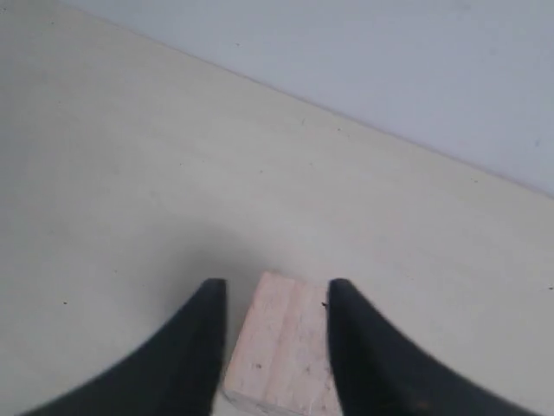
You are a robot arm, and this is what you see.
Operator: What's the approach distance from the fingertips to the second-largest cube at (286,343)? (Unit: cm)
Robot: Roughly 6.6 cm
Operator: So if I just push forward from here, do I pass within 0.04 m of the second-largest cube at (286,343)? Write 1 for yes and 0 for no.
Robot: 0
